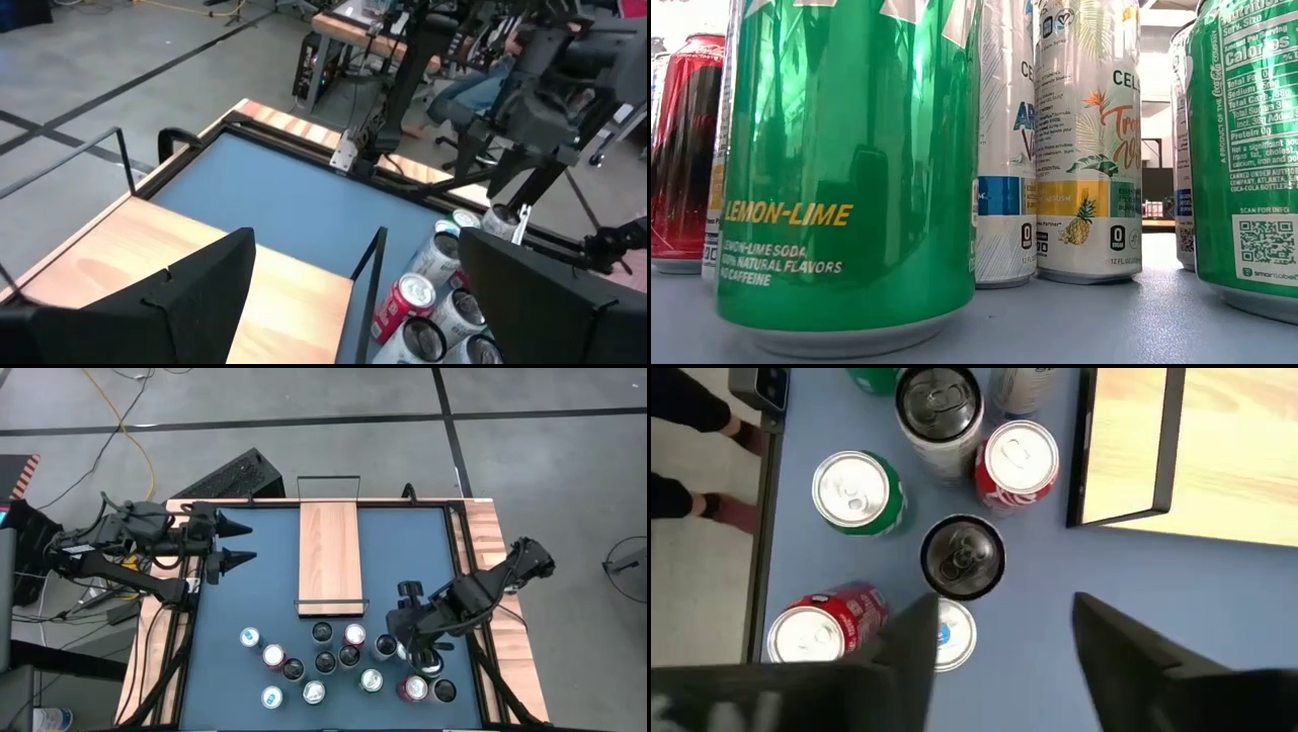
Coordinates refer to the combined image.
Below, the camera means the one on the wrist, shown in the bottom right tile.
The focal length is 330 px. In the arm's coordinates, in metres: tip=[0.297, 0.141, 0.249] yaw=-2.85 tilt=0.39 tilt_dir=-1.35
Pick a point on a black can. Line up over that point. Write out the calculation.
Black can: at (962, 557)
Where the gripper would land: (991, 586)
Gap right in the picture ≈ -0.019 m
Gap up in the picture ≈ 0.017 m
Picture right, in the arm's axes = (cos(yaw), sin(yaw)) = (cos(-2.85), sin(-2.85)) = (-0.958, -0.287)
Picture up, in the arm's axes = (-sin(yaw), cos(yaw)) = (0.287, -0.958)
Move = gap right × picture right + gap up × picture up = -0.019 × (-0.958, -0.287) + 0.017 × (0.287, -0.958) = (0.023, -0.011) m
New position = tip + move = (0.297, 0.141) + (0.023, -0.011) = (0.320, 0.130) m
Length of the move = √(0.023² + (-0.011)²) = 0.025 m
Lined up to begin with (within 0.02 m)? 0.025 ≥ 0.02, so no
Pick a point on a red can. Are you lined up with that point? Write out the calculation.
Red can: at (1017, 461)
Where the gripper would land: (991, 586)
Gap right in the picture ≈ 0.020 m
Gap up in the picture ≈ 0.088 m
Picture right, in the arm's axes = (cos(yaw), sin(yaw)) = (cos(-2.85), sin(-2.85)) = (-0.958, -0.287)
Picture up, in the arm's axes = (-sin(yaw), cos(yaw)) = (0.287, -0.958)
Move = gap right × picture right + gap up × picture up = 0.020 × (-0.958, -0.287) + 0.088 × (0.287, -0.958) = (0.006, -0.090) m
New position = tip + move = (0.297, 0.141) + (0.006, -0.090) = (0.303, 0.051) m
Length of the move = √(0.006² + (-0.090)²) = 0.090 m
Lined up (within 0.02 m)? 0.090 ≥ 0.02, so no
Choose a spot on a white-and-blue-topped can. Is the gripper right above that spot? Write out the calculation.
White-and-blue-topped can: at (953, 633)
Where the gripper would land: (991, 586)
Gap right in the picture ≈ -0.024 m
Gap up in the picture ≈ -0.032 m
Picture right, in the arm's axes = (cos(yaw), sin(yaw)) = (cos(-2.85), sin(-2.85)) = (-0.958, -0.287)
Picture up, in the arm's axes = (-sin(yaw), cos(yaw)) = (0.287, -0.958)
Move = gap right × picture right + gap up × picture up = -0.024 × (-0.958, -0.287) + (-0.032) × (0.287, -0.958) = (0.014, 0.038) m
New position = tip + move = (0.297, 0.141) + (0.014, 0.038) = (0.311, 0.179) m
Length of the move = √(0.014² + 0.038²) = 0.040 m
Lined up (within 0.02 m)? 0.040 ≥ 0.02, so no
